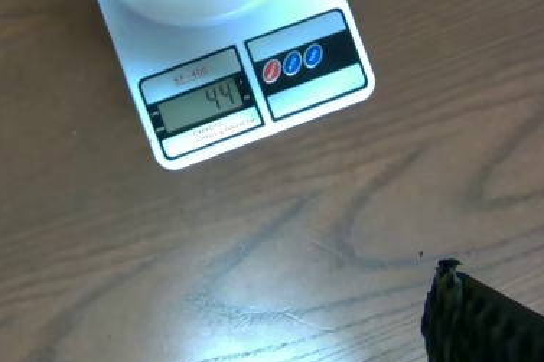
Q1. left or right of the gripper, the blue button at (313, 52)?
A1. Right, as far as I can tell.

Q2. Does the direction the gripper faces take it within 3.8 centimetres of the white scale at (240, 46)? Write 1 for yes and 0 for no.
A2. 1

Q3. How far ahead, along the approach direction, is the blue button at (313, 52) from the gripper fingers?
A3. Approx. 22.6 centimetres.

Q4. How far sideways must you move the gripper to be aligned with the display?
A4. 0.3 centimetres left to line up with the display.

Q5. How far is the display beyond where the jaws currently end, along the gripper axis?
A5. I'd say 20.9 centimetres.

